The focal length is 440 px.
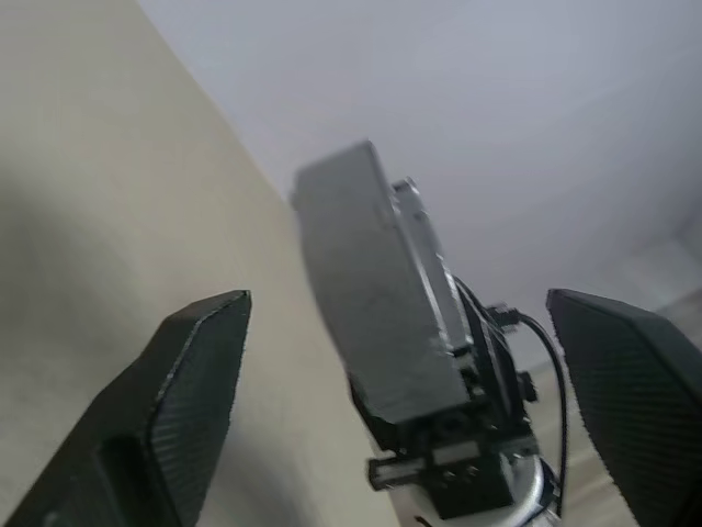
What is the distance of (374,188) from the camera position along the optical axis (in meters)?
0.107

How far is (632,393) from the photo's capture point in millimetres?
70

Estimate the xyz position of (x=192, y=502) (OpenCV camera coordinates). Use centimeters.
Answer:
(-2.5, 3.7, 6.7)

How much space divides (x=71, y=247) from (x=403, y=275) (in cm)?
18.9

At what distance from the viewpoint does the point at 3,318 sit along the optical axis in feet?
0.518

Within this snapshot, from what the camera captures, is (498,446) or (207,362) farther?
(498,446)

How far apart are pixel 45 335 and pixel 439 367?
159mm

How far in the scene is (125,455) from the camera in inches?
2.20

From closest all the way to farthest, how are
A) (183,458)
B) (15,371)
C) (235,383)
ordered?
(183,458) → (235,383) → (15,371)

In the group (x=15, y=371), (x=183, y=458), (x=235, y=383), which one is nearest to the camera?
(x=183, y=458)

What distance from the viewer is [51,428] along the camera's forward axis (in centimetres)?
15.5

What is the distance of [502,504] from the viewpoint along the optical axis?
0.587 feet

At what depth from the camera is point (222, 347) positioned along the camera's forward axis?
8.2cm

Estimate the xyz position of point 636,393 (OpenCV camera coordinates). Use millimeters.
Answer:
(46, 21, 69)

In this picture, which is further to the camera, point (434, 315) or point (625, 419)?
point (434, 315)

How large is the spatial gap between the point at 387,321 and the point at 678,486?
0.190 feet

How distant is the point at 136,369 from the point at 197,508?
0.98 inches

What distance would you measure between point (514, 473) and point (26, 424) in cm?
18.7

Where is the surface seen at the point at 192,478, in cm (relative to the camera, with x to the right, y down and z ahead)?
(-2.5, 3.3, 6.6)

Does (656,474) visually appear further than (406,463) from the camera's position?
No

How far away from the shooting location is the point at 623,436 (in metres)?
0.073

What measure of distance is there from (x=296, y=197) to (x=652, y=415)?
8.8cm

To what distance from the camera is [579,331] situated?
0.293 ft
